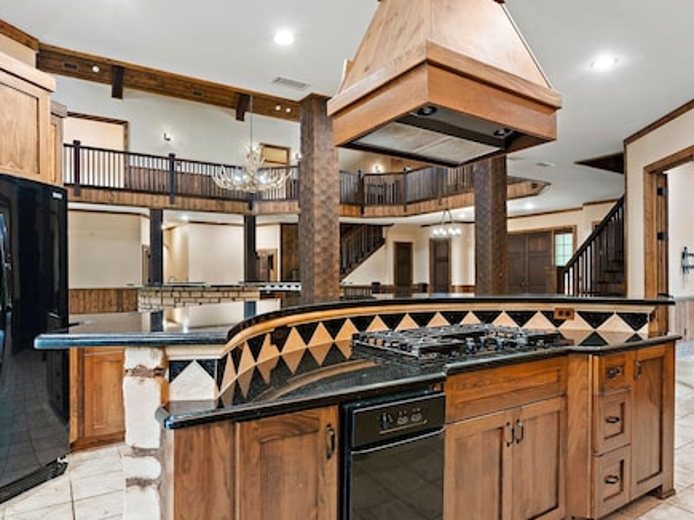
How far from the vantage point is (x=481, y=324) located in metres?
2.72

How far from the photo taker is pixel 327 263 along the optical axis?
4.52 meters

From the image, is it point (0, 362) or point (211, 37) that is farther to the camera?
point (211, 37)

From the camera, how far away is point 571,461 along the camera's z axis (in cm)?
209

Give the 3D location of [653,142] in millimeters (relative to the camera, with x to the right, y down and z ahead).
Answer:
(3563, -1353, 5299)

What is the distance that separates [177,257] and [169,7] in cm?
1156

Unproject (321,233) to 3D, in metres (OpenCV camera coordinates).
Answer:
(-0.24, -0.25, 4.48)

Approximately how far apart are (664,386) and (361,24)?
298cm

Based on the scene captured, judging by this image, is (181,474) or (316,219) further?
(316,219)

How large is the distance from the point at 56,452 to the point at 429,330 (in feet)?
7.92

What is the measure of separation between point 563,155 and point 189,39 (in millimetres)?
5154

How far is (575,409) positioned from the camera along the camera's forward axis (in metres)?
2.08

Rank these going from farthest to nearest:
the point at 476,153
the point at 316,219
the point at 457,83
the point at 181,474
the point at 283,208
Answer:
the point at 283,208 → the point at 316,219 → the point at 476,153 → the point at 457,83 → the point at 181,474

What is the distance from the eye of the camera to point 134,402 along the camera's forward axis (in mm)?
1270

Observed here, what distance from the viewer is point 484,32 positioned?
195 cm

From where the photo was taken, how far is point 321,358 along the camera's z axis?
6.42 feet

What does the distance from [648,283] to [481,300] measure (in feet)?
12.1

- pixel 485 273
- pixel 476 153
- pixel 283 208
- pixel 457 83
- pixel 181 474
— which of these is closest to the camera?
pixel 181 474

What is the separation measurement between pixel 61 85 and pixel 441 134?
10.7 meters

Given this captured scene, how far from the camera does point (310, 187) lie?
14.7ft

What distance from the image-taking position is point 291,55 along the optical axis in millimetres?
3784

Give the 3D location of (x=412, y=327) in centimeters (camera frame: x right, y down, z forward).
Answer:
(38, 39, 263)
